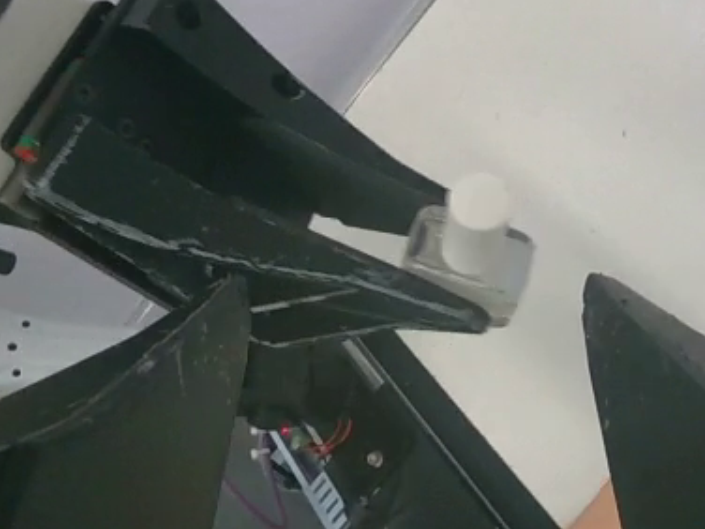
Operator: How far is pixel [122, 254] from where the picture was taken?
A) 19.9 cm
B) 33.3 cm
Robot: A
Operator: Between pixel [679, 299] and pixel [122, 254], how far is it?
A) 76.2 cm
B) 46.2 cm
C) 207.6 cm
D) 125.8 cm
Robot: B
Operator: Which is farther away in this picture, pixel [366, 117] or pixel [679, 299]?
A) pixel [679, 299]
B) pixel [366, 117]
Robot: B
Operator: How far into the scene is pixel [287, 503], counting from the camera?
A) 723.5 cm
B) 334.1 cm
C) 154.3 cm
D) 71.3 cm
Robot: D
Operator: Depth reading at pixel [441, 105]?
A) 74.1 cm
B) 286.9 cm
C) 145.8 cm
D) 37.7 cm
Robot: A
